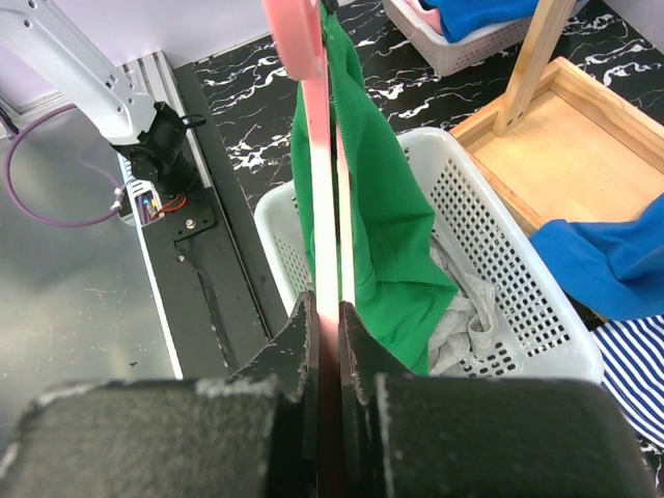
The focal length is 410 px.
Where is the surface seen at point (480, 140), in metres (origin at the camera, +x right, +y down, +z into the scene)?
(0.216, -0.168, 0.604)

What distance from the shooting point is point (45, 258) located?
0.617 metres

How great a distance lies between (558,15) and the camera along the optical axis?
0.440 meters

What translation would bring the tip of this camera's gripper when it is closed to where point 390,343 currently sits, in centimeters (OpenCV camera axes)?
(5.8, 7.4, 27.1)

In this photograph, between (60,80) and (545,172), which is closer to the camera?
(60,80)

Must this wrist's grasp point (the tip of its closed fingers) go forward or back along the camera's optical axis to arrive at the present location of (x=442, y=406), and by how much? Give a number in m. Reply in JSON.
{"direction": "back", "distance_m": 0.117}

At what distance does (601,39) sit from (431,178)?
16.64 inches

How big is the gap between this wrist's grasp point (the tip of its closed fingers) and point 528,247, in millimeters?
354

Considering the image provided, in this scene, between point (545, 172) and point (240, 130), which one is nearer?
point (545, 172)

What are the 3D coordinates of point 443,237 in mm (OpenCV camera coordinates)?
(147, -22, 556)

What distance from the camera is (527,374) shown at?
46.9cm

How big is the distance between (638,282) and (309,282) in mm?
361

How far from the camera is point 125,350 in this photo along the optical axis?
0.546 m

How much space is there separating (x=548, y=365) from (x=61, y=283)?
661 mm

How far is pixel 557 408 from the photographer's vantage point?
0.105 ft

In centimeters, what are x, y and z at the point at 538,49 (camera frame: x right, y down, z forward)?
(23.9, -24.0, 47.3)

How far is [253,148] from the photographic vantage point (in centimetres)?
65.5

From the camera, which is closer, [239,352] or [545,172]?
[239,352]

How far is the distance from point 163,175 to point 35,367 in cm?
31.4

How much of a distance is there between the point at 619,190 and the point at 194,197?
0.613 m

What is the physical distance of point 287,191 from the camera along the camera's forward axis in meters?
0.495

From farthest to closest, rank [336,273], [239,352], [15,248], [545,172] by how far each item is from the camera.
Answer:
[15,248], [545,172], [239,352], [336,273]

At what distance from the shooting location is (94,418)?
3.2 cm

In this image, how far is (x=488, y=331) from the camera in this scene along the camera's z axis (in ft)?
1.487

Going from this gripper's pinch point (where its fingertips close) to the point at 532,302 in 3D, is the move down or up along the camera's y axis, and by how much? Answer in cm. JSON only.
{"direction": "down", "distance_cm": 3.4}

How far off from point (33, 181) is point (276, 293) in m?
0.478

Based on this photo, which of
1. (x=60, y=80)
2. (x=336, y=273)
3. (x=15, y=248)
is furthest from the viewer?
(x=15, y=248)
